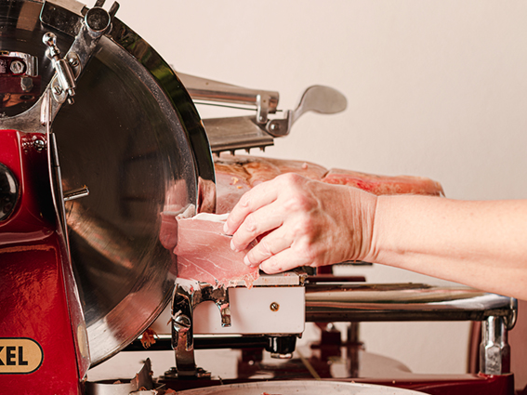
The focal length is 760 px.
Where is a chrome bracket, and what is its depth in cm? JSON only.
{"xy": [264, 114], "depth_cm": 84.5}
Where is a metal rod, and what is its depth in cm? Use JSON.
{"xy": [404, 304], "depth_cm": 69.6}
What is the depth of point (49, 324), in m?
0.572
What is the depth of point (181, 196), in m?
0.598
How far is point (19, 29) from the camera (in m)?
0.552
